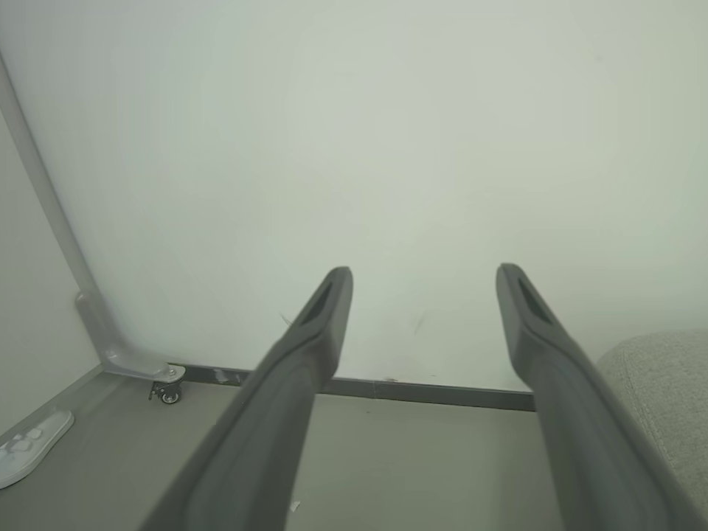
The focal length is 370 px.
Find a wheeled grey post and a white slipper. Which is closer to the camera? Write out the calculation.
Wheeled grey post: at (117, 362), depth ≈ 76.9 cm
White slipper: at (22, 450), depth ≈ 63.5 cm
Depths: 63.5 < 76.9
Closer to the camera: white slipper
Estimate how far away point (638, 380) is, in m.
0.32
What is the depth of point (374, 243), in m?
0.60
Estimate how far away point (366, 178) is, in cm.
55.2
